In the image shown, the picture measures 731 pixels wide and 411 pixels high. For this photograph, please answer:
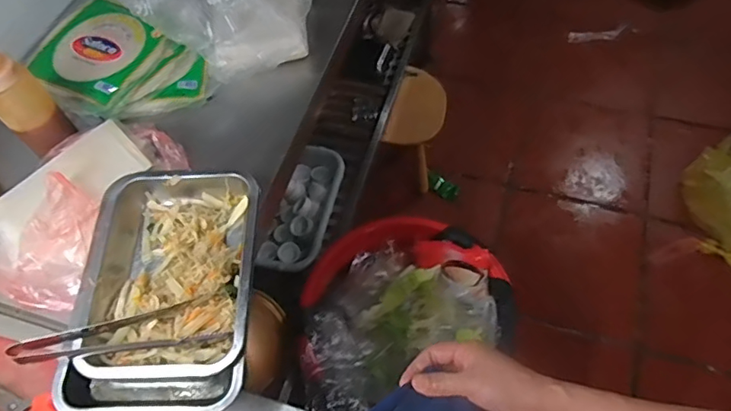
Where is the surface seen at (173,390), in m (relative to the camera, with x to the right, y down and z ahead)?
(-0.220, 0.213, 0.599)

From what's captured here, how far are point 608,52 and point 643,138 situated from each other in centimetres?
52.1

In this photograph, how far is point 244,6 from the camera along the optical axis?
780mm

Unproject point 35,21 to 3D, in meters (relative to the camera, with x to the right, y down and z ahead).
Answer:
(-0.682, -0.380, 1.078)

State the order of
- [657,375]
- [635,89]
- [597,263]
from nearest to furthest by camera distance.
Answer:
[657,375] → [597,263] → [635,89]

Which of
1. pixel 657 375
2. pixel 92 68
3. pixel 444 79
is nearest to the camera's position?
pixel 92 68

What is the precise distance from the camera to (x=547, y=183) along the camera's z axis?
174.5 centimetres

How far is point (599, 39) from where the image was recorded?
200.4cm

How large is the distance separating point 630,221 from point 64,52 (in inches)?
59.72

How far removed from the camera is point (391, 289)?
1059 millimetres

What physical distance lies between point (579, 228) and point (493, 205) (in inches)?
10.54

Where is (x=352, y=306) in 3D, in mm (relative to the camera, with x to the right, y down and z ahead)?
(-25, 200, 1033)

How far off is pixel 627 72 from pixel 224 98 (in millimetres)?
1758

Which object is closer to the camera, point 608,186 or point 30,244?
point 30,244

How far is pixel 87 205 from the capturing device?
26.11 inches

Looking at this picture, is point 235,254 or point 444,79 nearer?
point 235,254

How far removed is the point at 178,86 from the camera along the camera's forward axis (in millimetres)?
821

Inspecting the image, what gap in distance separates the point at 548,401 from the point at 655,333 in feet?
3.887

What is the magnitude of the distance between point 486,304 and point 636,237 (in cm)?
76.2

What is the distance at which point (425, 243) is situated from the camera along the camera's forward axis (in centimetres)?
106.9

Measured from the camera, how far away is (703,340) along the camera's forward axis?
4.591 feet

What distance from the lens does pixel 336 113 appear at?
147.6 centimetres

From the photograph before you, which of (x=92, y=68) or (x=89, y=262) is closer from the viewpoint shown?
(x=89, y=262)
